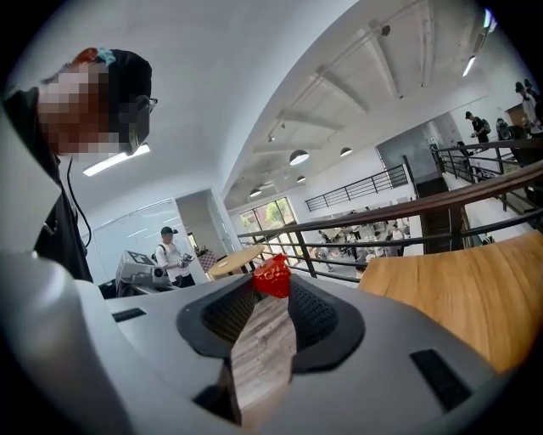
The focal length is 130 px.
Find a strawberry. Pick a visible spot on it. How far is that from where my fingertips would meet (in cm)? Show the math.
Where the fingertips would meet: pixel (263, 277), depth ≈ 10.7 cm
Strawberry: pixel (273, 275), depth ≈ 10.9 cm
Ahead = object depth − fingertip depth = 10.9 − 10.7 = 0.2 cm
Right of the fingertips ≈ 0.9 cm
Down from the fingertips ≈ 0.0 cm
Distance = √(ahead² + right² + down²) = √(0.2² + 0.9² + 0.0²) = 0.9 cm
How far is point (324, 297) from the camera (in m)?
0.07
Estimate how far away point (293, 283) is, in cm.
9.8
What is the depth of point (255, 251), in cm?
136.5
